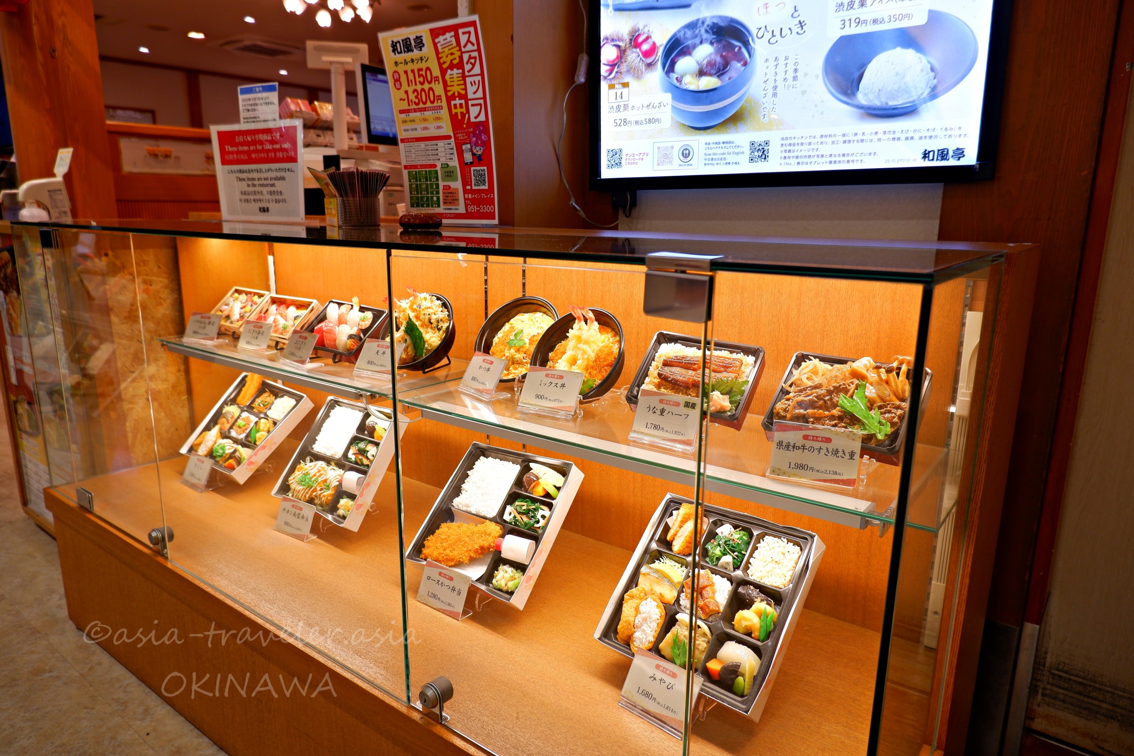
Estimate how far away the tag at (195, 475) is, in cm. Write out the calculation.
Opposite edges: (202, 455), (192, 488)
Real size: about 7.8 cm
Apparent size = sqrt((202 - 192)^2 + (488 - 455)^2) = 34 px
Focal length: about 720 px
Distance from the camera = focal length * real size / apparent size = 720 * 7.8 / 34 = 165.2 cm
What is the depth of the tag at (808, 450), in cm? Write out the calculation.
Opposite edges: (773, 447), (860, 460)
Real size: about 10.8 cm
Apparent size = sqrt((860 - 773)^2 + (460 - 447)^2) = 88 px
Distance from the camera = focal length * real size / apparent size = 720 * 10.8 / 88 = 88.4 cm
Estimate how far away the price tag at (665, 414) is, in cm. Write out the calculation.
Opposite edges: (635, 413), (698, 423)
Real size: about 9.0 cm
Apparent size = sqrt((698 - 635)^2 + (423 - 413)^2) = 64 px
Distance from the camera = focal length * real size / apparent size = 720 * 9.0 / 64 = 101.2 cm
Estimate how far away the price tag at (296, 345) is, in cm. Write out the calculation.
Opposite edges: (305, 331), (293, 362)
Real size: about 6.9 cm
Apparent size = sqrt((305 - 293)^2 + (362 - 331)^2) = 33 px
Distance from the camera = focal length * real size / apparent size = 720 * 6.9 / 33 = 150.5 cm
